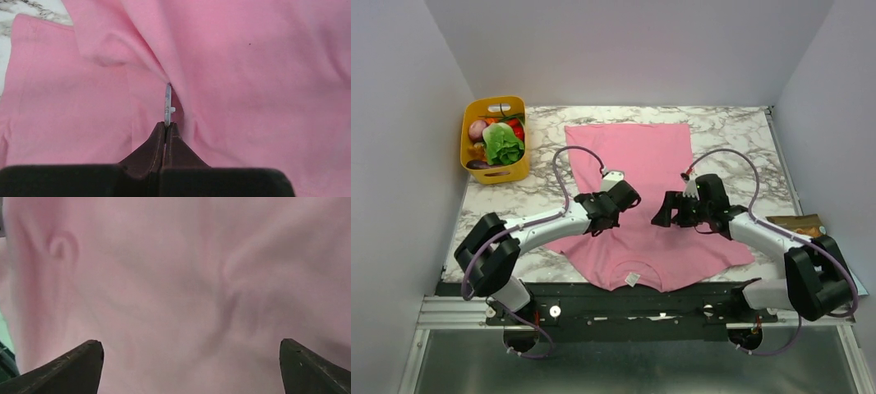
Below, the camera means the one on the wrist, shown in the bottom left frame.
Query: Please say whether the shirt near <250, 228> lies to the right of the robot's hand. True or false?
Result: True
